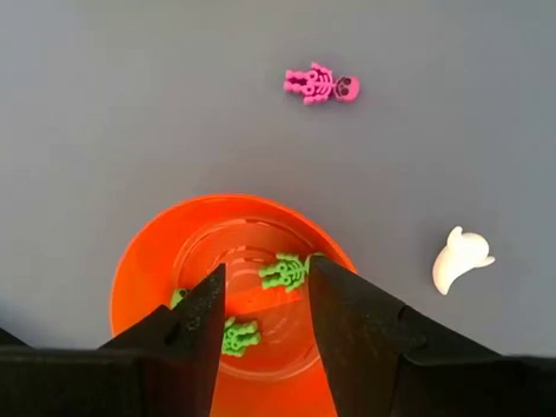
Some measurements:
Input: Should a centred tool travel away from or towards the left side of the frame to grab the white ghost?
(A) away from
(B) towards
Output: (A)
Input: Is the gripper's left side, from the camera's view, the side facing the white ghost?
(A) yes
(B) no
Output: (B)
